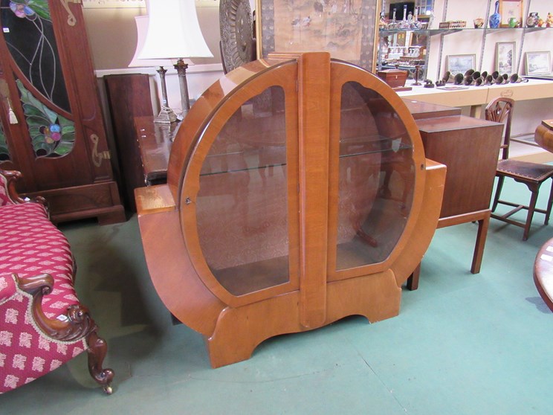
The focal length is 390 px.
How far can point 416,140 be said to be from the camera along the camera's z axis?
148cm

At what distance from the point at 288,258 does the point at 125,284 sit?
3.63 ft

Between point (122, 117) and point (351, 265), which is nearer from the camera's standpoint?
point (351, 265)

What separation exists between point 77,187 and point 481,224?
257 centimetres

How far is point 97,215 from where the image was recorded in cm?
282

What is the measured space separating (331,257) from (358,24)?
111 cm

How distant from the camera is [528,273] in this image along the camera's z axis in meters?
2.15

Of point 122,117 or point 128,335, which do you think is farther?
point 122,117

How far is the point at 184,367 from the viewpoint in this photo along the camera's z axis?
1.57 metres

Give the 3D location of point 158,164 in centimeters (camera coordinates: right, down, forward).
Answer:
(-45, -16, 147)

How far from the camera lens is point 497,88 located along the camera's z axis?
3330mm

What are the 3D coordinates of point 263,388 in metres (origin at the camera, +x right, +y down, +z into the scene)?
(-0.05, 0.69, 1.47)

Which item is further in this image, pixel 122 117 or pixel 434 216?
pixel 122 117

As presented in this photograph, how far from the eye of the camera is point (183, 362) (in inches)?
62.9

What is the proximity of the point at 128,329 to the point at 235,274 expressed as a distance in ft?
2.19

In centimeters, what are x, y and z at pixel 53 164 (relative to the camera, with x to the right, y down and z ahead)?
(-151, -29, 262)

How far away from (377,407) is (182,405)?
0.70 metres

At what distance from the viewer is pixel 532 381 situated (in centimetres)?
146

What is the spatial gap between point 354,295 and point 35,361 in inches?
48.1

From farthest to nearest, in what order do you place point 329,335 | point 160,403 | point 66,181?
point 66,181
point 329,335
point 160,403

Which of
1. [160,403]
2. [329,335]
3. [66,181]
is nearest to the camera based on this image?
[160,403]

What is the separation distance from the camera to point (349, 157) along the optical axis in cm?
150

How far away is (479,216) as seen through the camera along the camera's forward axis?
1997 millimetres
